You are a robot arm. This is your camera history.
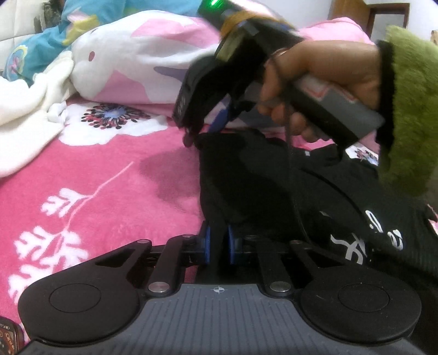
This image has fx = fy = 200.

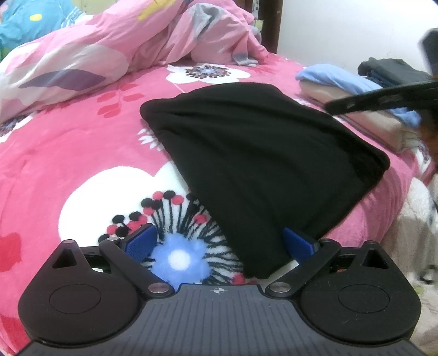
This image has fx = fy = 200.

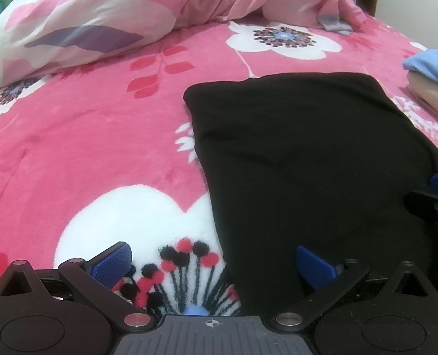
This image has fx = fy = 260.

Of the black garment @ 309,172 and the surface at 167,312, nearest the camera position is the surface at 167,312.
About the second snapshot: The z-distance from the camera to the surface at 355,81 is 29 cm.
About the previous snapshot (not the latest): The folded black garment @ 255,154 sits 20 cm from the camera.
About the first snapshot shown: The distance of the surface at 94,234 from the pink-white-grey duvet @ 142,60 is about 27 cm.
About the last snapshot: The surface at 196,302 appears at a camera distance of 13 cm.
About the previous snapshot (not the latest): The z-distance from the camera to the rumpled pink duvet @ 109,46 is 35 cm.
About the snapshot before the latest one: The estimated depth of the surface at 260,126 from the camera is 24 cm.
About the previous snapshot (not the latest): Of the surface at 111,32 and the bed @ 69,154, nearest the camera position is the bed @ 69,154.
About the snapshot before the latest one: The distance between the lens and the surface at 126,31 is 36 cm.
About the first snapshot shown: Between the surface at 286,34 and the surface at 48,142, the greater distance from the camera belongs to the surface at 48,142.
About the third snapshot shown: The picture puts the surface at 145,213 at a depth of 18 cm.
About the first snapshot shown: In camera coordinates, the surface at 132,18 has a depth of 27 cm.
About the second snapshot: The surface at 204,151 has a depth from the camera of 20 cm.
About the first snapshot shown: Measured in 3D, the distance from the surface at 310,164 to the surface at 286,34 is 22 cm.
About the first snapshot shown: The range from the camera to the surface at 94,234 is 13 cm.
